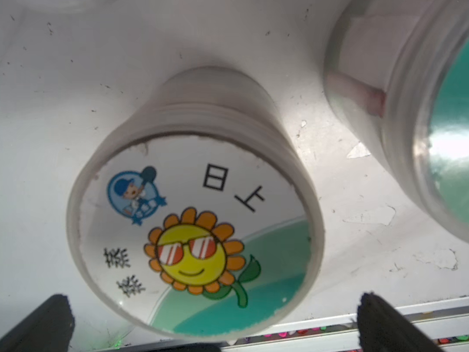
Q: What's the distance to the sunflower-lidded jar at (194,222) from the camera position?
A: About 8.9 centimeters.
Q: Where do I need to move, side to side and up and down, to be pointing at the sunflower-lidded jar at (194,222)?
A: 0.7 centimeters left, 2.8 centimeters up.
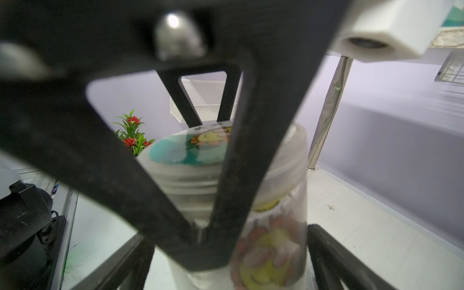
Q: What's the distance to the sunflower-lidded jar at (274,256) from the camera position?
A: About 6.4 centimeters.
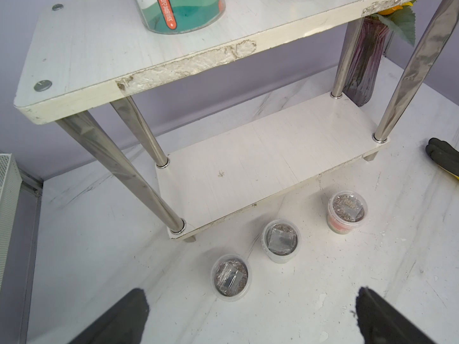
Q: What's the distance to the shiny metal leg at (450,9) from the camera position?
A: About 27.9 centimeters.
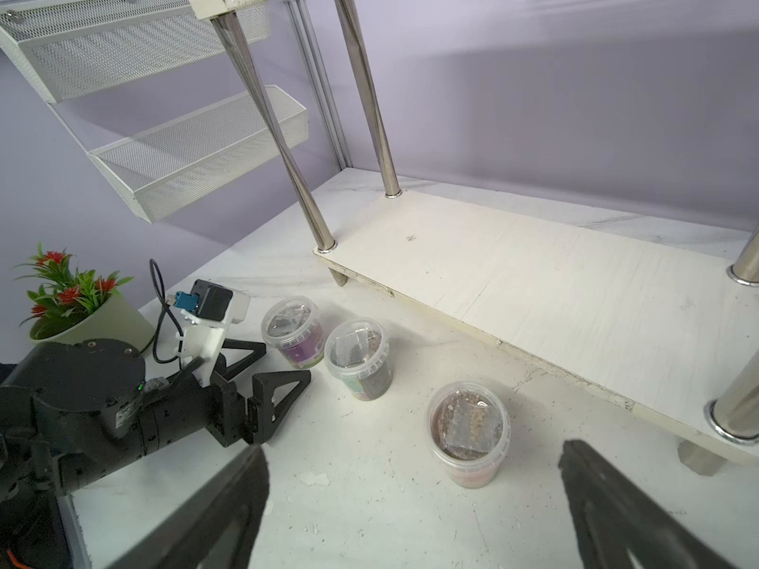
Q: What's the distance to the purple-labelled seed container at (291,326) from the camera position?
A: About 38.4 centimeters.
